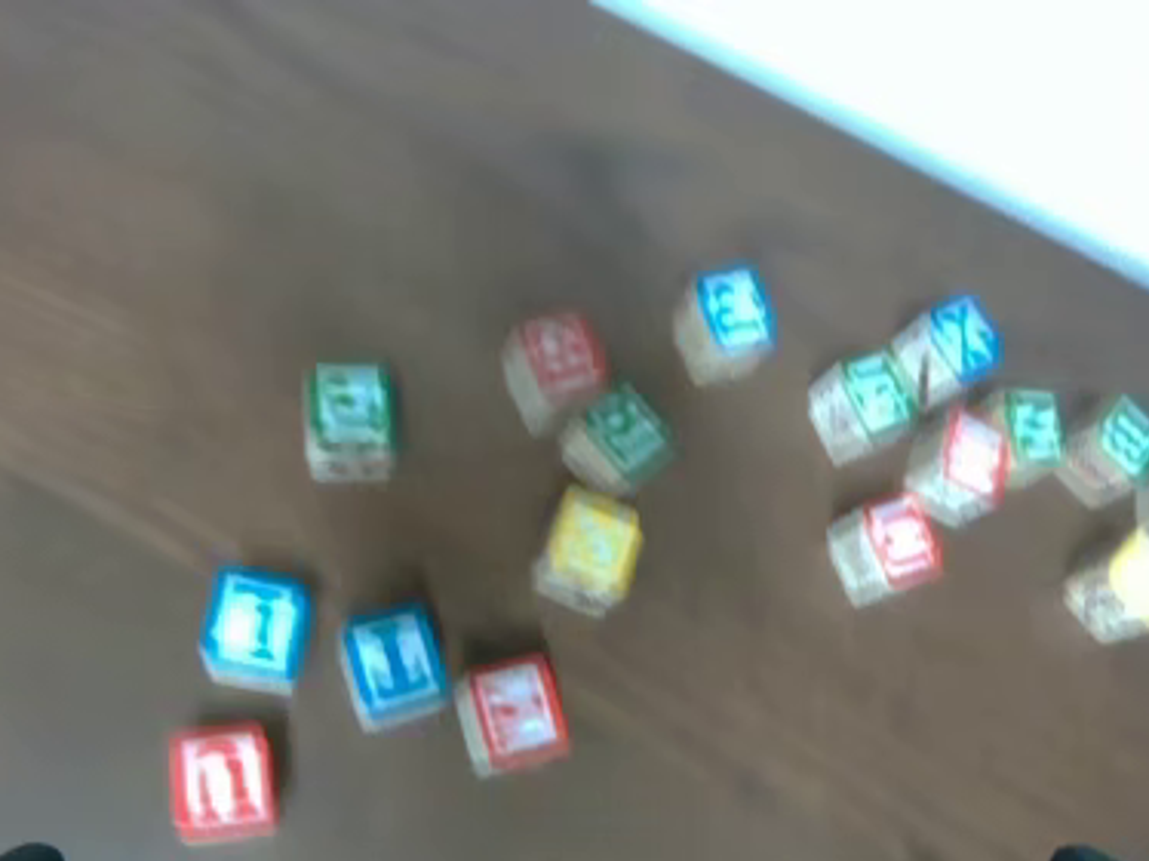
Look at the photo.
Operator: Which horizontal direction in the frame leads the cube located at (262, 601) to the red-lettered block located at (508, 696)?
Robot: Right
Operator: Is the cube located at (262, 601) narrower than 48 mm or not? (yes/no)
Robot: Yes
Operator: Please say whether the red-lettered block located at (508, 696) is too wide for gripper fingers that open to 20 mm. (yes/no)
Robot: Yes
